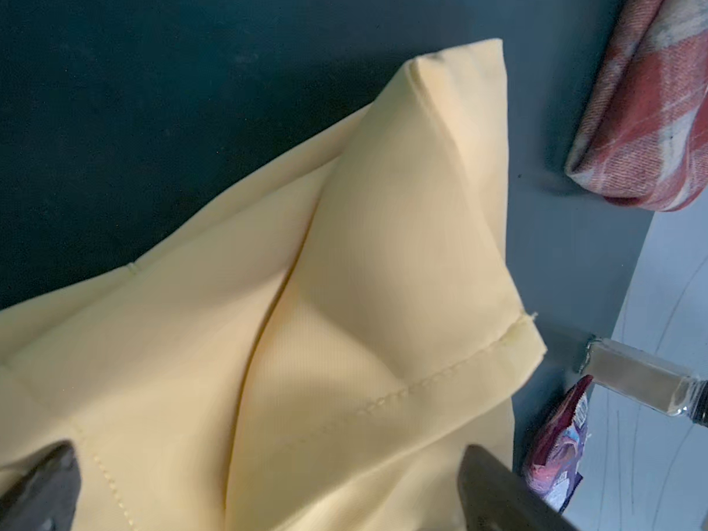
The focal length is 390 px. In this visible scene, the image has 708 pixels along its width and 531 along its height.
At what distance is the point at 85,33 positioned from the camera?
7.9cm

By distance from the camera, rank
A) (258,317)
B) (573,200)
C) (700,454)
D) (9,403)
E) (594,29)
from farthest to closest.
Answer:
(700,454)
(573,200)
(594,29)
(258,317)
(9,403)

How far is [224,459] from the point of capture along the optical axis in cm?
12.0

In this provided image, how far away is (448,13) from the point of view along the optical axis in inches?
6.97

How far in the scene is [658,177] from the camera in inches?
13.04

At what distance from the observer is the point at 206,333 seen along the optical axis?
0.336 feet

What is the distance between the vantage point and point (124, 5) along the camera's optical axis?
0.276ft

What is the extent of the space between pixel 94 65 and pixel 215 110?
0.112ft

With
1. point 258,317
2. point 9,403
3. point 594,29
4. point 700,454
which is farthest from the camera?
point 700,454

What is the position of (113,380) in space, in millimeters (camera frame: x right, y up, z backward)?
(-58, -26, -85)

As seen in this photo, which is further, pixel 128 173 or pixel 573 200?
pixel 573 200

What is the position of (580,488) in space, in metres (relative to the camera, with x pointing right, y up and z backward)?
(0.313, -0.300, -0.664)

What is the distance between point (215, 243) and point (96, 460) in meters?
0.060

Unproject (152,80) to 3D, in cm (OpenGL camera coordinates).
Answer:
(-5.3, 4.6, -9.3)

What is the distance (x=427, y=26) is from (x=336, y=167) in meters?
0.088

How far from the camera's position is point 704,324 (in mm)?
580

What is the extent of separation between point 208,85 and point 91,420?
8.9 centimetres

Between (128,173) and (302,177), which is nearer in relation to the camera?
(128,173)

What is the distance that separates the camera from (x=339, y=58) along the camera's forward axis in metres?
0.139

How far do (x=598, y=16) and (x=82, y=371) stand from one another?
345 mm

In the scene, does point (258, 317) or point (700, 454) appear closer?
point (258, 317)

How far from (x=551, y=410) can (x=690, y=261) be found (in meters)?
0.266

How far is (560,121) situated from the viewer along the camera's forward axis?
291 millimetres
